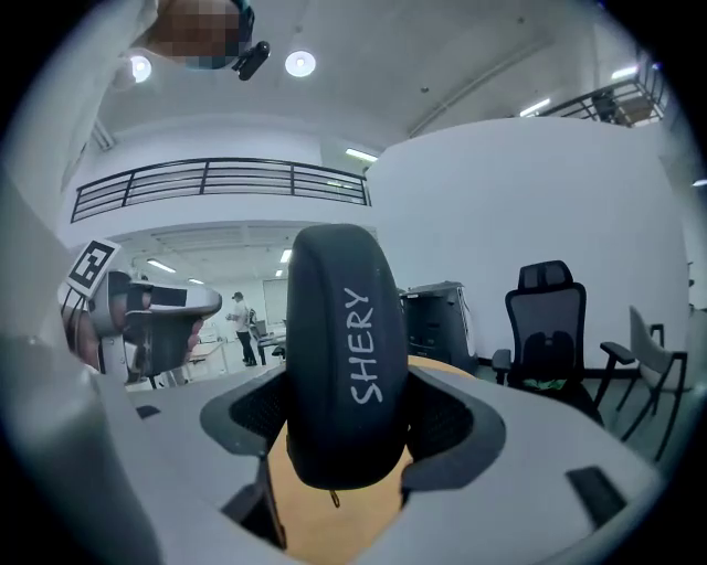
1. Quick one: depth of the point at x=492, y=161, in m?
~1.186 metres
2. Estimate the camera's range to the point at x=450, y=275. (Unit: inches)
~70.6 inches
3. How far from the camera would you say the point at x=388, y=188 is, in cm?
~252.8 centimetres
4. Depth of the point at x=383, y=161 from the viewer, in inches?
~99.9 inches
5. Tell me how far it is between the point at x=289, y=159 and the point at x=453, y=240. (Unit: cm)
~295.2 centimetres
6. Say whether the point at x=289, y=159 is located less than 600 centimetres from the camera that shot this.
yep
